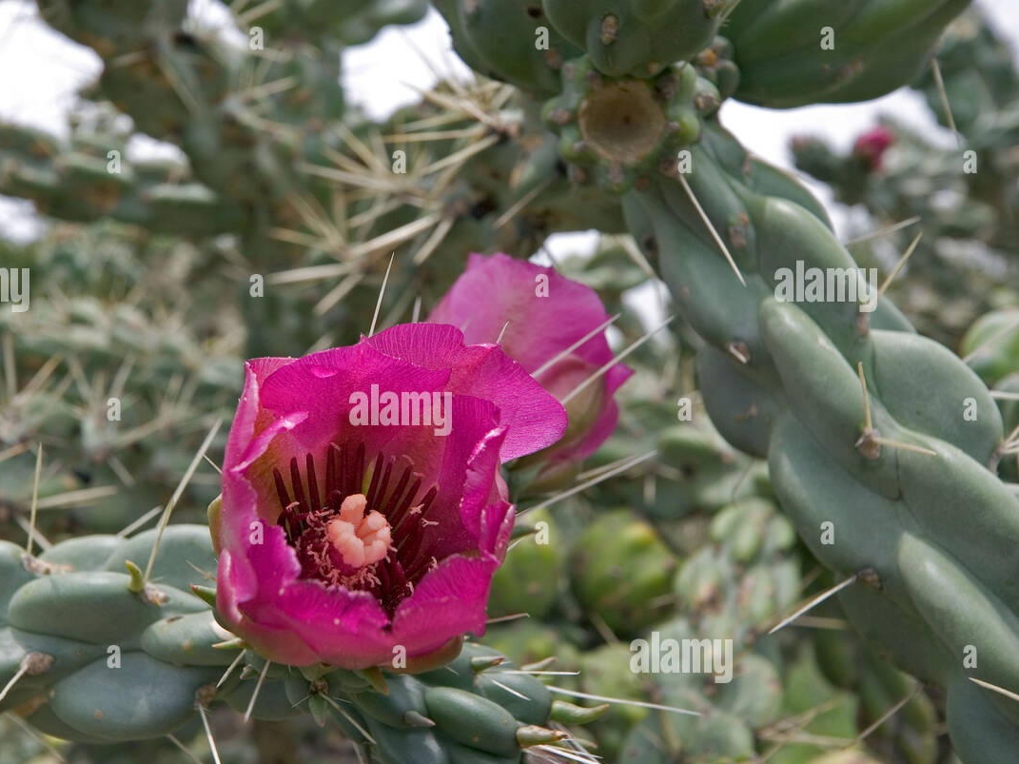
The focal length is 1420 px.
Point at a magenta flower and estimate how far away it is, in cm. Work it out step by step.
Pixel: (374, 497)
Endpoints: (264, 655), (478, 345)
Size in pixels = √((478 - 264)² + (655 - 345)²) = 377 px
Real size ≈ 5.9 cm
Distance = focal length × real size / size in pixels = 1420 × 5.9 / 377 = 22.2 cm
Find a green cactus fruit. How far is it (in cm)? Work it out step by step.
Pixel: (628, 120)
Endpoints: (552, 127), (716, 107)
Size in pixels = √((716 - 552)² + (127 - 107)²) = 165 px
Real size ≈ 3.2 cm
Distance = focal length × real size / size in pixels = 1420 × 3.2 / 165 = 27.5 cm
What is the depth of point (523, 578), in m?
0.387
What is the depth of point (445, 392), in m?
0.226
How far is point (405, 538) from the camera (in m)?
0.230
